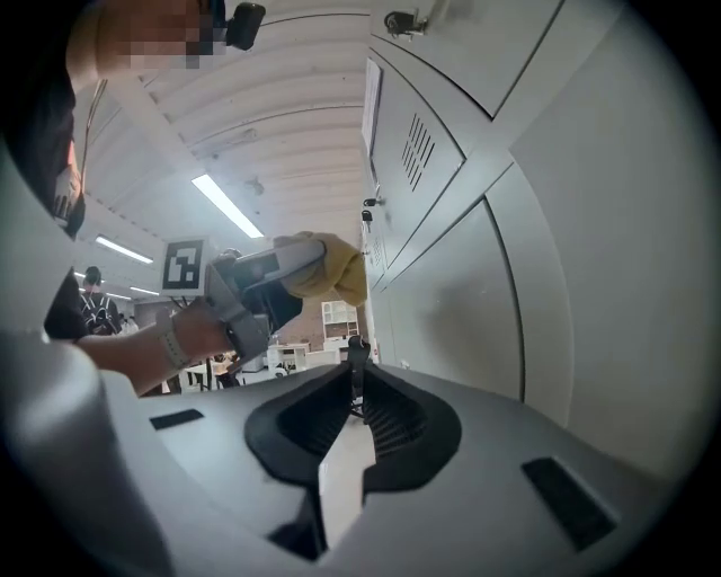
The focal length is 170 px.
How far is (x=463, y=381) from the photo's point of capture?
0.114m

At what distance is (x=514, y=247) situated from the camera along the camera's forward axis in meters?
0.067

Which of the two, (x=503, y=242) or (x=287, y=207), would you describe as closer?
(x=503, y=242)

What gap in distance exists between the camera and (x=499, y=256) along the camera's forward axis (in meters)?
0.078

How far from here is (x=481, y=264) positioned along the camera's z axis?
94 millimetres

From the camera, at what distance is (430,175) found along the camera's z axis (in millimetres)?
135

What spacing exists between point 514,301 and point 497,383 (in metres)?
0.054

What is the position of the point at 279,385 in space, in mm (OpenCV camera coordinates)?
(-38, 50, 71)

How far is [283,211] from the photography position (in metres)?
2.145

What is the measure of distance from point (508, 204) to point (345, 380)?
0.135 meters

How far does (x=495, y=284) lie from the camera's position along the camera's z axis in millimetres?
83

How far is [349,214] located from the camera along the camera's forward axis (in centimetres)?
247.6

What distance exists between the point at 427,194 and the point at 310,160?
1.819 meters

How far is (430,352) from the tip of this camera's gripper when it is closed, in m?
0.115

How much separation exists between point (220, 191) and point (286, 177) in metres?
0.713

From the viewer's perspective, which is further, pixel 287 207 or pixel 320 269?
pixel 287 207

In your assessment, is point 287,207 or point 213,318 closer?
point 213,318

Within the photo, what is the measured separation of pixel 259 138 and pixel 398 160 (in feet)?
5.521

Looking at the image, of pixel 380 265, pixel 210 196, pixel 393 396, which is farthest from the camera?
pixel 210 196

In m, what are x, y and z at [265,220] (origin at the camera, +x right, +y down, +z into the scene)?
(-1.392, -0.924, 2.261)

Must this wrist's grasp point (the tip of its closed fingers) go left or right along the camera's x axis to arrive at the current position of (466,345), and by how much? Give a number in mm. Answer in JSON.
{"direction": "right", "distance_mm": 89}

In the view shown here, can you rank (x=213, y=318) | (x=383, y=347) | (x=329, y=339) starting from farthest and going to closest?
1. (x=329, y=339)
2. (x=383, y=347)
3. (x=213, y=318)

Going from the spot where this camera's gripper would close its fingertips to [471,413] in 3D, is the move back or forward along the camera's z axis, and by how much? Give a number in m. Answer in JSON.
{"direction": "back", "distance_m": 0.058}

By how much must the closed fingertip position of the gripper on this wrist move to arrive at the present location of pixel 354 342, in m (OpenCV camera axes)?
(-0.057, 0.774, 2.168)

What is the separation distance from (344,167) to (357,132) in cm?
42.5

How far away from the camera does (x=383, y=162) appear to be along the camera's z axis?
269mm

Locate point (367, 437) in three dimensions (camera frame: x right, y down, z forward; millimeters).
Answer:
(103, 1803, 1561)
